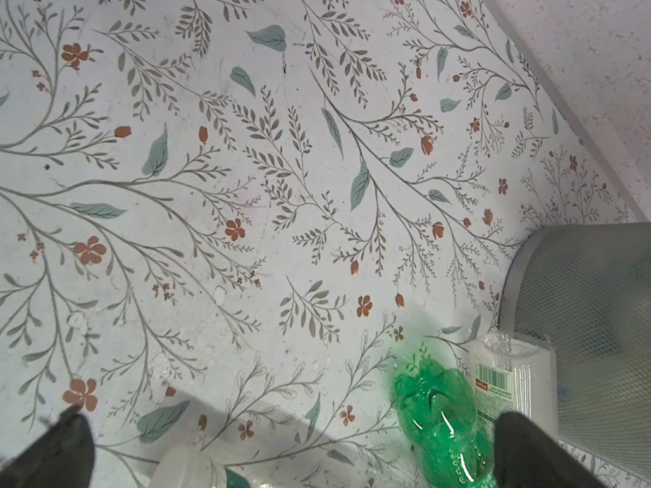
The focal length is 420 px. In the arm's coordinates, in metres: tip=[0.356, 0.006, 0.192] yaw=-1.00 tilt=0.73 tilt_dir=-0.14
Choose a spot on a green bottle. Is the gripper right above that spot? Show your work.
Green bottle: pixel (433, 397)
Spot straight below the gripper: (137, 305)
Offset right in the picture ≈ 0.204 m
Offset up in the picture ≈ -0.078 m
Picture right, in the arm's axes = (cos(yaw), sin(yaw)) = (cos(-1.00), sin(-1.00)) = (0.540, -0.841)
Picture up, in the arm's axes = (-sin(yaw), cos(yaw)) = (0.841, 0.540)
Move = offset right · picture right + offset up · picture up = 0.204 · (0.540, -0.841) + (-0.078) · (0.841, 0.540) = (0.045, -0.214) m
Goal = tip + move = (0.356, 0.006) + (0.045, -0.214) = (0.401, -0.208) m
Length of the move = √(0.045² + (-0.214)²) = 0.219 m
Lined up (within 0.02 m)? 0.219 ≥ 0.02, so no
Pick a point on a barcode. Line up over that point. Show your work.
Barcode: pixel (492, 376)
Spot straight below the gripper: (137, 305)
Offset right in the picture ≈ 0.283 m
Offset up in the picture ≈ -0.079 m
Picture right, in the arm's axes = (cos(yaw), sin(yaw)) = (cos(-1.00), sin(-1.00)) = (0.540, -0.841)
Picture up, in the arm's axes = (-sin(yaw), cos(yaw)) = (0.841, 0.540)
Move = offset right · picture right + offset up · picture up = 0.283 · (0.540, -0.841) + (-0.079) · (0.841, 0.540) = (0.086, -0.281) m
Goal = tip + move = (0.356, 0.006) + (0.086, -0.281) = (0.442, -0.275) m
Length of the move = √(0.086² + (-0.281)²) = 0.294 m
Lined up to begin with (within 0.02 m)? 0.294 ≥ 0.02, so no
